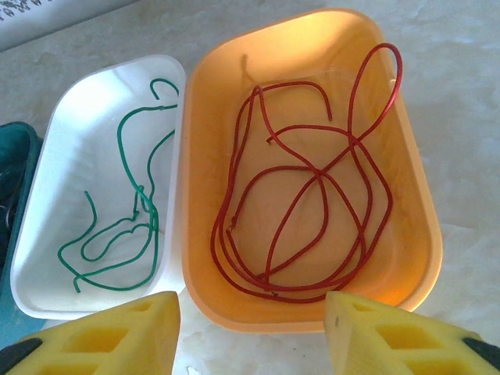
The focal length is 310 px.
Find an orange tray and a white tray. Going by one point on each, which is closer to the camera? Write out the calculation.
Orange tray: at (405, 196), depth ≈ 21.1 cm
White tray: at (46, 196), depth ≈ 30.2 cm
Comparison: 21.1 < 30.2
Closer to the camera: orange tray
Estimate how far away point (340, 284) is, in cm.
23.2
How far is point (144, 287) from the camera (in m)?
0.290
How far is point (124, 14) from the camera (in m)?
0.461
